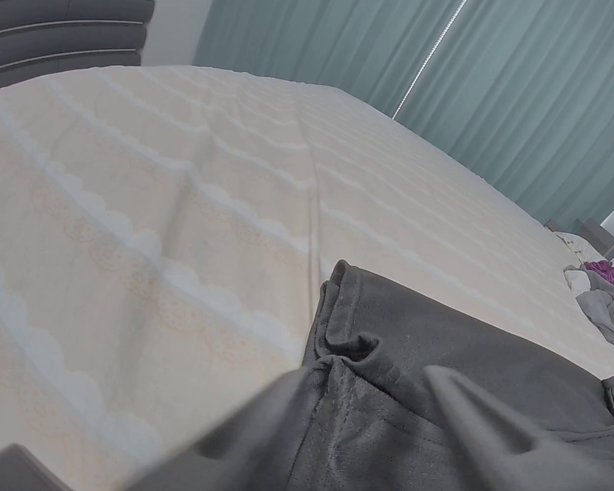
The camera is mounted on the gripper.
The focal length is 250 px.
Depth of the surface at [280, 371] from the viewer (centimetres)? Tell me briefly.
About 12.1 cm.
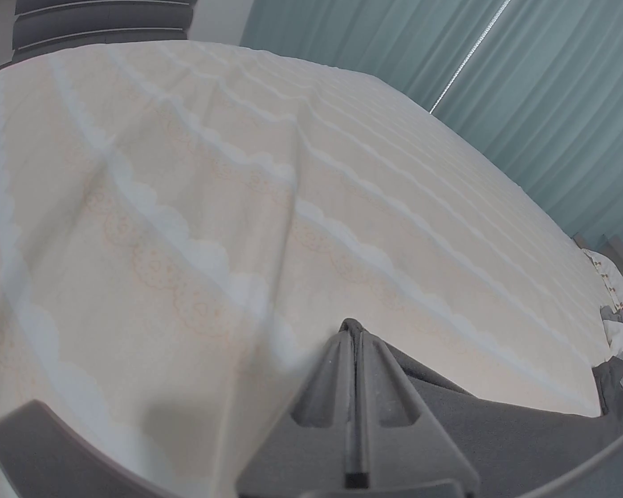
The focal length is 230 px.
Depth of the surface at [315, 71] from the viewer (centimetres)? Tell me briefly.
About 46.1 cm.
